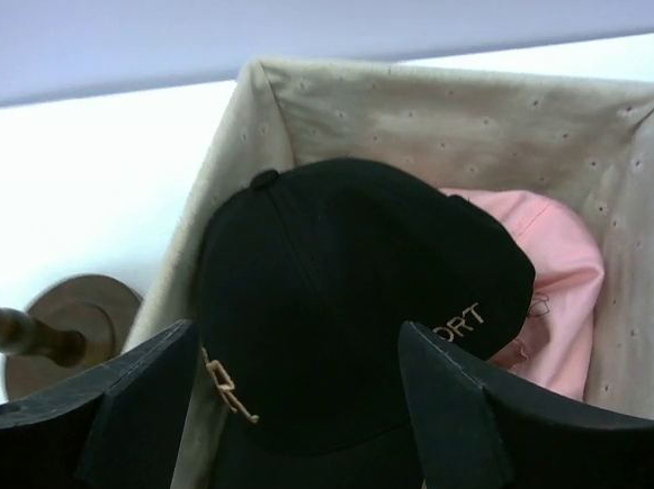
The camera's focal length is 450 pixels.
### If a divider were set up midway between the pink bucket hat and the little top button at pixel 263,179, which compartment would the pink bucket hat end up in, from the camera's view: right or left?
Right.

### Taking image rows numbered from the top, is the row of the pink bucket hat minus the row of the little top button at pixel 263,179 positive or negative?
Positive.

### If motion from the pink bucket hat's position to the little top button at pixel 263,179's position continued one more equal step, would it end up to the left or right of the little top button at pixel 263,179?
Left.

